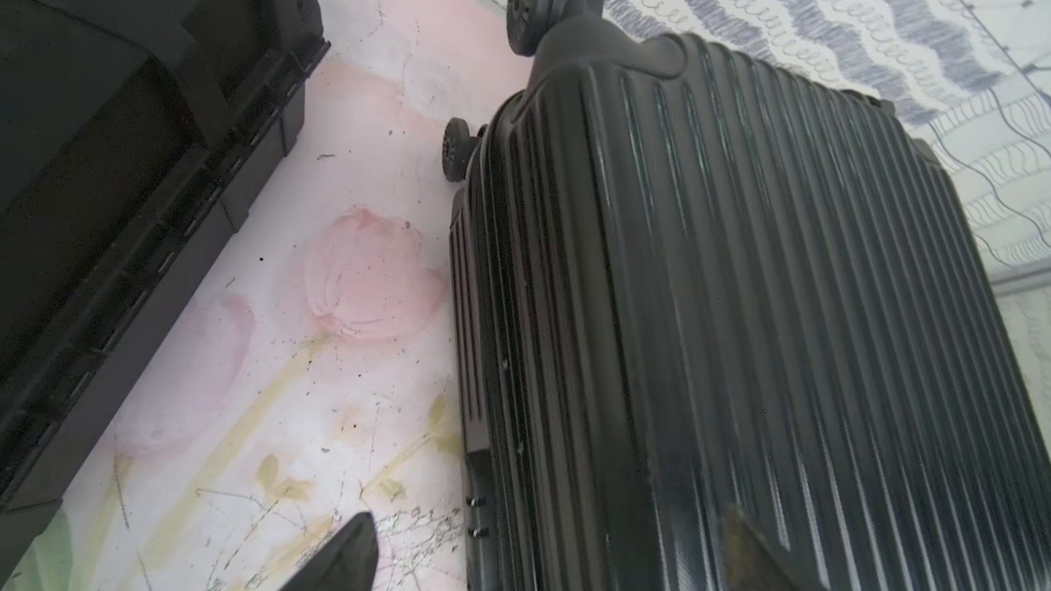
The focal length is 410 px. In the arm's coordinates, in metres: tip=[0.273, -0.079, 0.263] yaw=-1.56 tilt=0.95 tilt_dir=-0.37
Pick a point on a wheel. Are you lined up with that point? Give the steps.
Wheel: pixel (450, 148)
Spot straight below the gripper: (397, 499)
Gap right in the image ≈ 0.004 m
Gap up in the image ≈ 0.269 m
Image right, in the arm's axes = (cos(yaw), sin(yaw)) = (cos(-1.56), sin(-1.56)) = (0.011, -1.000)
Image up, in the arm's axes = (-sin(yaw), cos(yaw)) = (1.000, 0.011)
Move = gap right * image right + gap up * image up = 0.004 * (0.011, -1.000) + 0.269 * (1.000, 0.011) = (0.269, -0.001) m
Target = tip + move = (0.273, -0.079) + (0.269, -0.001) = (0.542, -0.080) m
Distance to move = sqrt(0.269^2 + (-0.001)^2) = 0.269 m
Lined up (within 0.02 m)? 0.269 >= 0.02, so no
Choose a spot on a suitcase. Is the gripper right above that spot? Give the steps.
Suitcase: pixel (760, 483)
Spot straight below the gripper: (397, 499)
Gap right in the image ≈ 0.094 m
Gap up in the image ≈ 0.010 m
Image right, in the arm's axes = (cos(yaw), sin(yaw)) = (cos(-1.56), sin(-1.56)) = (0.011, -1.000)
Image up, in the arm's axes = (-sin(yaw), cos(yaw)) = (1.000, 0.011)
Move = gap right * image right + gap up * image up = 0.094 * (0.011, -1.000) + 0.010 * (1.000, 0.011) = (0.011, -0.094) m
Target = tip + move = (0.273, -0.079) + (0.011, -0.094) = (0.284, -0.173) m
Distance to move = sqrt(0.011^2 + (-0.094)^2) = 0.095 m
Lined up (within 0.02 m)? 0.095 >= 0.02, so no
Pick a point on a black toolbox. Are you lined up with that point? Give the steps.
Black toolbox: pixel (148, 52)
Spot straight below the gripper: (397, 499)
Gap right in the image ≈ -0.138 m
Gap up in the image ≈ 0.158 m
Image right, in the arm's axes = (cos(yaw), sin(yaw)) = (cos(-1.56), sin(-1.56)) = (0.011, -1.000)
Image up, in the arm's axes = (-sin(yaw), cos(yaw)) = (1.000, 0.011)
Move = gap right * image right + gap up * image up = -0.138 * (0.011, -1.000) + 0.158 * (1.000, 0.011) = (0.156, 0.140) m
Target = tip + move = (0.273, -0.079) + (0.156, 0.140) = (0.429, 0.061) m
Distance to move = sqrt(0.156^2 + 0.140^2) = 0.210 m
Lined up (within 0.02 m)? 0.210 >= 0.02, so no
